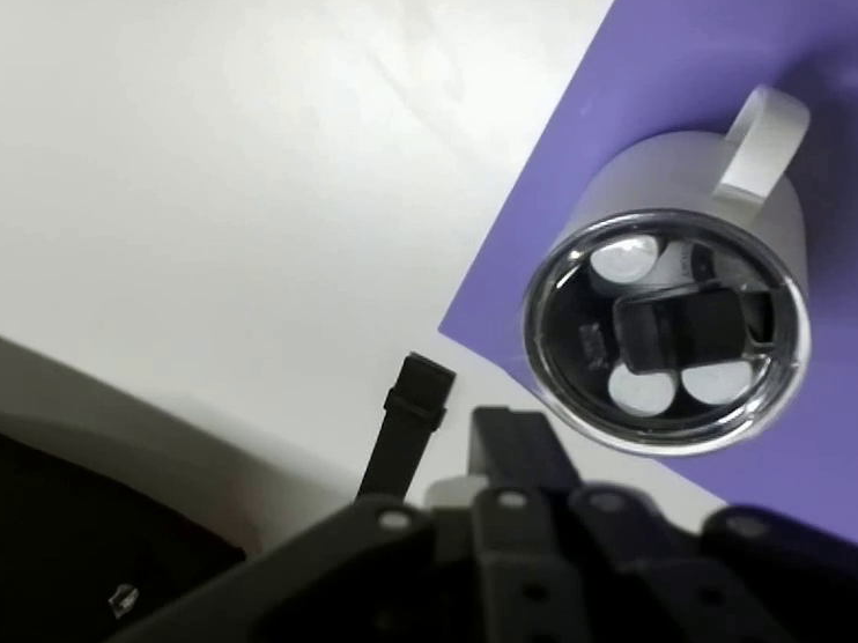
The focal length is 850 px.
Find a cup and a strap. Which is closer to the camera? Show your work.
Cup: pixel (687, 200), depth ≈ 25.2 cm
Strap: pixel (426, 382), depth ≈ 42.9 cm
Compare the depths: 25.2 < 42.9
Closer to the camera: cup
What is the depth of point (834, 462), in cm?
36.6
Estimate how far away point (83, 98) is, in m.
0.433
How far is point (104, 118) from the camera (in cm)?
43.4
